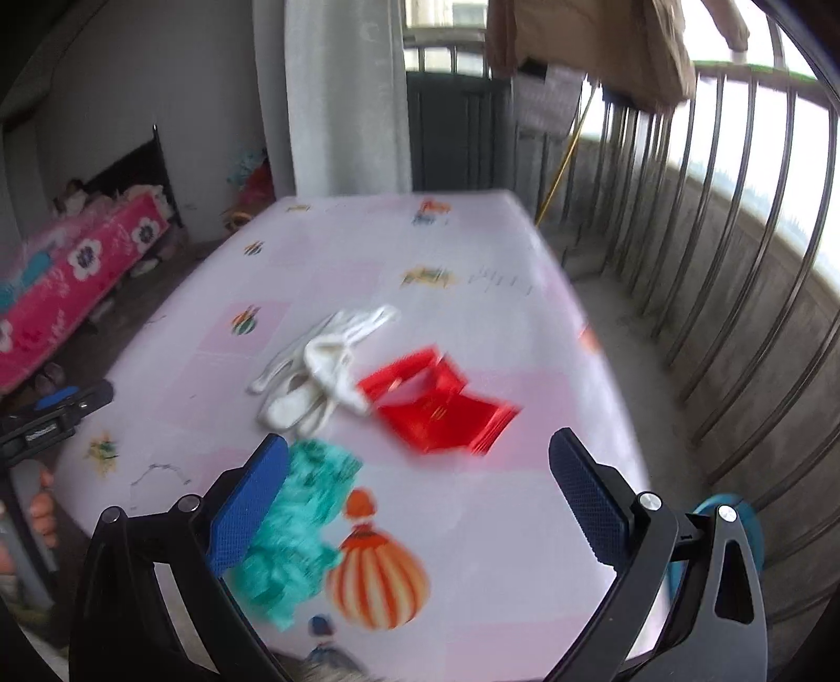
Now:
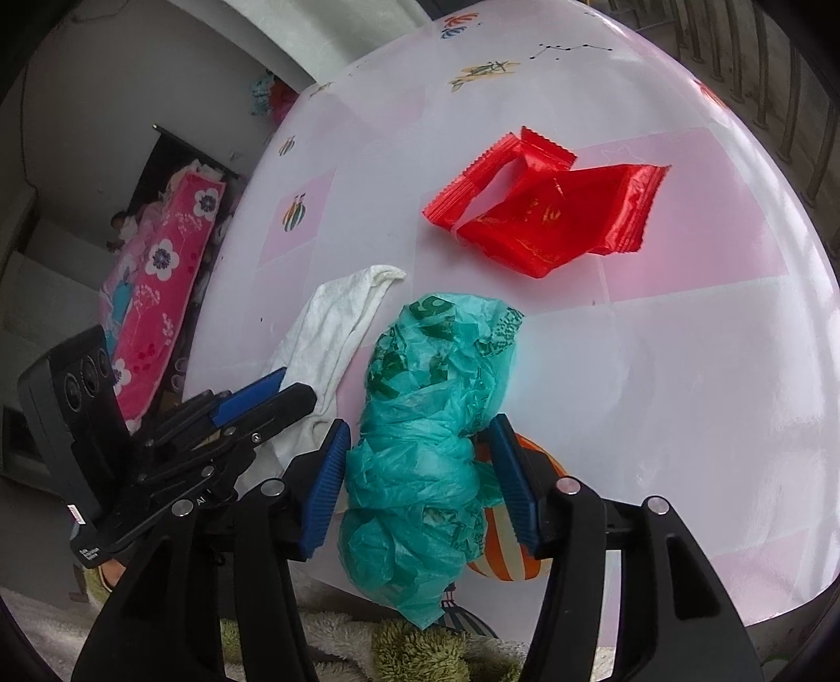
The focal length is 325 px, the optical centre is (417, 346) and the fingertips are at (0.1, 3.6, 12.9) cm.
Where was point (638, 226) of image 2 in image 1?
[488, 442]
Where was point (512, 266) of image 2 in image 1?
[408, 440]
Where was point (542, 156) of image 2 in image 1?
[447, 375]
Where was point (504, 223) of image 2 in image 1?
[408, 412]
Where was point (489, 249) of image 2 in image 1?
[395, 425]
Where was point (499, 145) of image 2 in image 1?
[421, 352]
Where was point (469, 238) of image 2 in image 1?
[383, 414]
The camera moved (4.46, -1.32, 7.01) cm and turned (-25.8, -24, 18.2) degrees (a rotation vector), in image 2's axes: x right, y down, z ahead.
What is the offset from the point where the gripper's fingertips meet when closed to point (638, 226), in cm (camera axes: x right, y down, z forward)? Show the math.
Match in image 1: (488, 442)
Lens distortion: too large to triangulate
Depth by eye ≈ 8.8 cm
Right of the camera ≈ 7.8 cm
Down from the camera ≈ -4.2 cm
From the fingertips = (right, down, depth) - fingertips = (7.8, -4.2, 8.8) - (0.1, 3.6, 12.9) = (7.7, -7.8, -4.1) cm
Between the fingers? no
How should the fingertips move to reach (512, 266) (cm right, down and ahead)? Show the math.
Match in image 1: (408, 440)
Lens distortion: too large to triangulate
Depth by eye ≈ 13.4 cm
Right of the camera ≈ 4.2 cm
Down from the camera ≈ -3.5 cm
From the fingertips = (right, down, depth) - fingertips = (4.2, -3.5, 13.4) - (0.1, 3.6, 12.9) = (4.1, -7.1, 0.5) cm
Between the fingers? no
